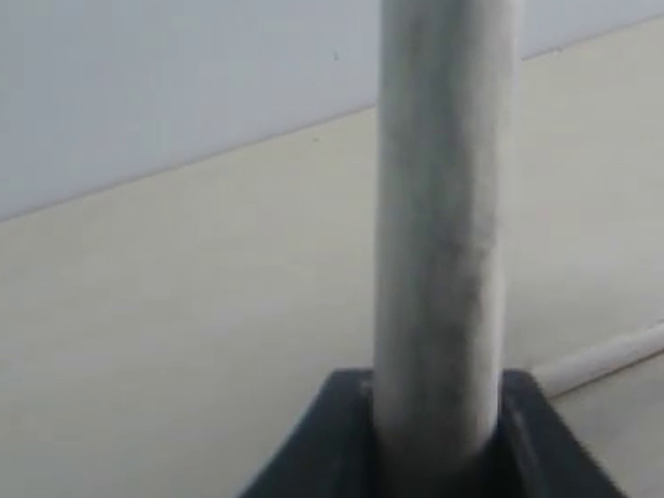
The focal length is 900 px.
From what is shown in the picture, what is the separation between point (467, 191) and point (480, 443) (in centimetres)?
2.8

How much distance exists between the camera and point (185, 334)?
47.1 cm

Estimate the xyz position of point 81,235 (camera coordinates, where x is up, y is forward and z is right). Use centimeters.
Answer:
(0.8, 52.7, -13.9)

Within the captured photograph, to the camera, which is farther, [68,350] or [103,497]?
[68,350]

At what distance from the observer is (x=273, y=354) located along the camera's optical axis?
1.495ft

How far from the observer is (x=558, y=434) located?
97mm

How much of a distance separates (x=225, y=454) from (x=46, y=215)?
0.201 metres

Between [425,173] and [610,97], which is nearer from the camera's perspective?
[425,173]

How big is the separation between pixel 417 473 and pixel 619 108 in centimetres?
50.2

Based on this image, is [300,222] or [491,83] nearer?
[491,83]

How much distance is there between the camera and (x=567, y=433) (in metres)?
0.097

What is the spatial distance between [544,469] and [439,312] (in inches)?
0.75

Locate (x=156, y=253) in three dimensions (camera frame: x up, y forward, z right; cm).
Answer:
(-0.2, 51.2, -9.6)

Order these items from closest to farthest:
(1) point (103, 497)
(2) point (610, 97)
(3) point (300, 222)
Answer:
1. (1) point (103, 497)
2. (3) point (300, 222)
3. (2) point (610, 97)

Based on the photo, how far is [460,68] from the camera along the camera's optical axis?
78 mm

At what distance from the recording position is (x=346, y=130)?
567 mm

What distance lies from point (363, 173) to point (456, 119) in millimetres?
459

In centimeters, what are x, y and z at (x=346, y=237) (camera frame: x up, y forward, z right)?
(0.7, 50.4, 0.8)

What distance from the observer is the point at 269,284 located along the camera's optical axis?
0.486m

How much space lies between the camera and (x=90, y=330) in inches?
18.89

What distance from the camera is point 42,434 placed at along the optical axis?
441 mm

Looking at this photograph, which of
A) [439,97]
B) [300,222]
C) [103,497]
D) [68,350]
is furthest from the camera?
[300,222]

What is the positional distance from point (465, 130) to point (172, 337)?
40.4 cm
